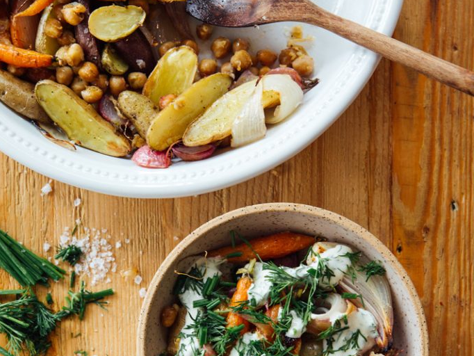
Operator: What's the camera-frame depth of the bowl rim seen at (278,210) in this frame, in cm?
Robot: Approx. 52.2cm.
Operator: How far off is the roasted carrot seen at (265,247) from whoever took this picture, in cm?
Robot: Approx. 54.2cm.
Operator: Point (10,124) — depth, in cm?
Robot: Approx. 52.3cm.
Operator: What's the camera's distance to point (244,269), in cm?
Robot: Approx. 53.8cm.
